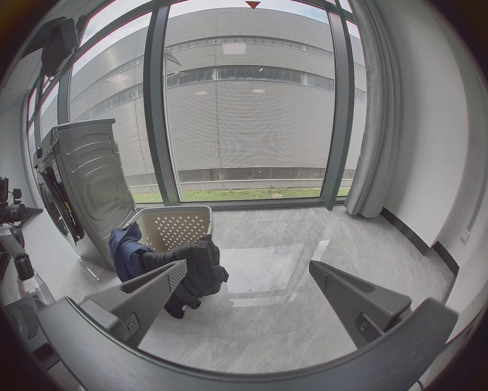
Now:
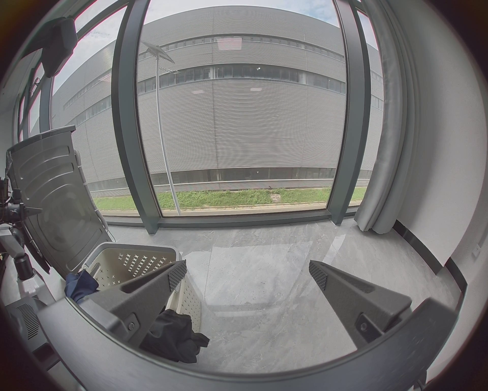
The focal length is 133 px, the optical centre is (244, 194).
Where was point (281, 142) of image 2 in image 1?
[280, 140]
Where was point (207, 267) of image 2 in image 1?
[221, 238]
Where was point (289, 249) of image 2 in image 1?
[287, 225]
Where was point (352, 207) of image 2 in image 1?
[341, 197]
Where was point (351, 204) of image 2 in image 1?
[341, 193]
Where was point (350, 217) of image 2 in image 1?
[340, 204]
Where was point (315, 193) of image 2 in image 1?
[309, 182]
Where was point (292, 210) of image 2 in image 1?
[290, 197]
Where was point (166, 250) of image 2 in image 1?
[199, 209]
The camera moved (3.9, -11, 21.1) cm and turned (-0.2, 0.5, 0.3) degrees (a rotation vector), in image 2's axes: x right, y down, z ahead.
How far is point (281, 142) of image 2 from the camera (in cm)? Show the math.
Same point in image 1: (280, 140)
Lens distortion: small
With the camera's turn undone = (280, 140) rotated by (0.2, -0.5, -0.3) degrees = (279, 139)
Shift in y = 139 - 142 = -3 px, too small to triangulate
Depth: about 80.5 cm
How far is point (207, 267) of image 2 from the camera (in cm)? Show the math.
Same point in image 1: (221, 238)
Lens distortion: too large to triangulate
Depth: about 66.2 cm
